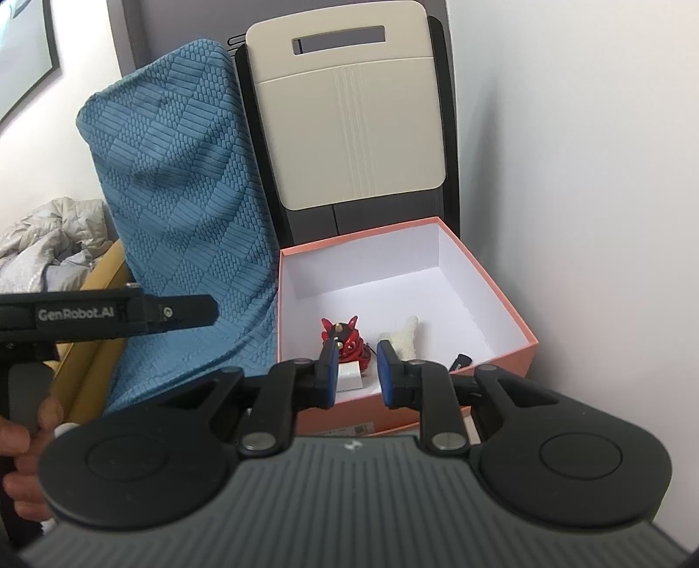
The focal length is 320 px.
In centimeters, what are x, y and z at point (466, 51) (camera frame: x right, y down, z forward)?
(25.7, -50.9, 57.9)

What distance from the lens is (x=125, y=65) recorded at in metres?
0.602

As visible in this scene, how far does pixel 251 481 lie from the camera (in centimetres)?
4.4

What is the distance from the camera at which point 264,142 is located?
1.589 ft

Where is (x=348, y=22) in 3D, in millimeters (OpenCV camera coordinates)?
(-10, -396, 396)

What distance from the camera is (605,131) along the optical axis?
0.288m

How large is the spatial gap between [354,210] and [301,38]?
65.5cm

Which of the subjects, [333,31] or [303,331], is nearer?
[333,31]

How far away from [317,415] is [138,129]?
57.0cm

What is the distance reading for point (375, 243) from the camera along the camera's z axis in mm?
592

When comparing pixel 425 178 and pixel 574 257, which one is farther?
pixel 425 178

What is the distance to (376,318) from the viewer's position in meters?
0.559

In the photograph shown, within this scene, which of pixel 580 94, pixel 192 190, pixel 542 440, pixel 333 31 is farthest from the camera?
pixel 192 190

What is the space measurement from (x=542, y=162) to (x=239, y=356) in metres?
0.626

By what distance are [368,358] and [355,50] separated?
1.597 feet

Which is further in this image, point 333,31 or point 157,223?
point 157,223

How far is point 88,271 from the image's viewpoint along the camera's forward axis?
24.54 inches

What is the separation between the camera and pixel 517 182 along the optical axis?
1.793 ft

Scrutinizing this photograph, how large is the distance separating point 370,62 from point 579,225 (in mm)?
412

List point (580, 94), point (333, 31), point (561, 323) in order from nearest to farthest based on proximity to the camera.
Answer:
point (580, 94)
point (333, 31)
point (561, 323)

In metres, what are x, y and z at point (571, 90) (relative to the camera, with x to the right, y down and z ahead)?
(0.307, -0.257, 0.322)

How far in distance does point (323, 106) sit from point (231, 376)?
48.3 centimetres

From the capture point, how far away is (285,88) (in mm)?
444
